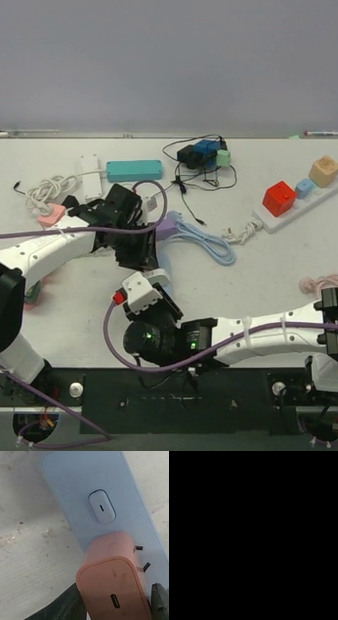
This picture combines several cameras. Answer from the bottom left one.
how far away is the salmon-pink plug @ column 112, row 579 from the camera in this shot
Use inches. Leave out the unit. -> 4.8
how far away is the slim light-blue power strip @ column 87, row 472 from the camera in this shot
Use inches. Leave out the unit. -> 6.0
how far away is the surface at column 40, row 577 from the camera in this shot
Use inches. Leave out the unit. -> 8.5
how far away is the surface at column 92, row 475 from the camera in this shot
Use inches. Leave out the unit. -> 6.0
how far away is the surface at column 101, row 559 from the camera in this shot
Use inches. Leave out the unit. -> 4.8
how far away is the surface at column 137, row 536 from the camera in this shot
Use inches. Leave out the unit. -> 6.4
